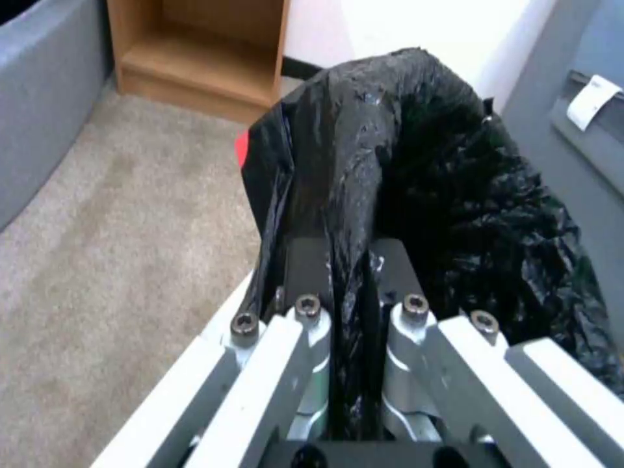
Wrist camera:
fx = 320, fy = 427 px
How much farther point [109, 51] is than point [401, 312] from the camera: 69.7 cm.
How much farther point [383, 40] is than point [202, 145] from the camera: 29.4 cm.
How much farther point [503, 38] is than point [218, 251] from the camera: 46.9 cm.
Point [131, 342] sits 45.0 cm from the camera.
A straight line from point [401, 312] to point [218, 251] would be 53.5 cm long.
